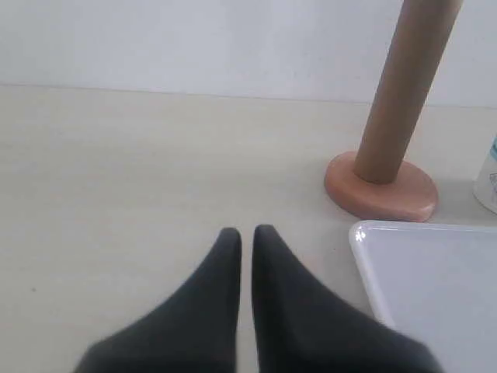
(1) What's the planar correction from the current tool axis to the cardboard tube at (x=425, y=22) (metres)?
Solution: 0.16 meters right, 0.07 meters up
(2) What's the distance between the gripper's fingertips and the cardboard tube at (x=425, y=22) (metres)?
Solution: 0.33 meters
